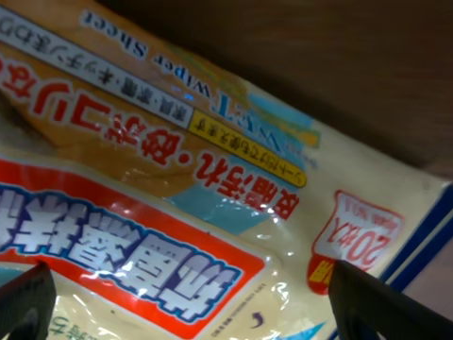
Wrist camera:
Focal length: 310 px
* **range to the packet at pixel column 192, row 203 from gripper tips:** 25mm.
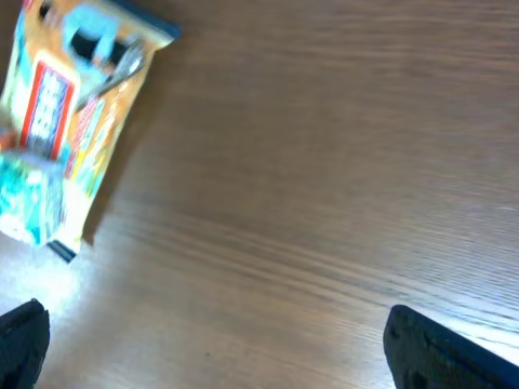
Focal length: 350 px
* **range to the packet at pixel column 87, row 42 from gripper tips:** 239mm.
